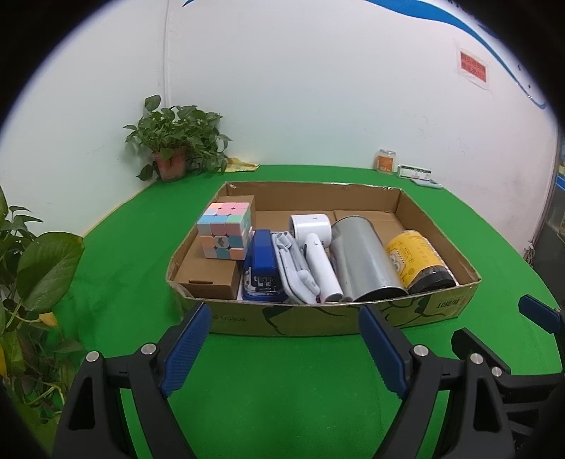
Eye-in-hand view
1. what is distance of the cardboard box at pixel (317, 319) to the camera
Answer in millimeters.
225 mm.
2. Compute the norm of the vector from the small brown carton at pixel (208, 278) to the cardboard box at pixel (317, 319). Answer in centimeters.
13.5 cm.
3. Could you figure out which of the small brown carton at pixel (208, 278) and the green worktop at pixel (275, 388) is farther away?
The small brown carton.
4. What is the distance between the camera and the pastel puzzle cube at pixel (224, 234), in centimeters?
26.2 cm.
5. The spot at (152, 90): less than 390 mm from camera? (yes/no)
No.
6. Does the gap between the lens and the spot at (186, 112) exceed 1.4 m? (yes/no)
No.
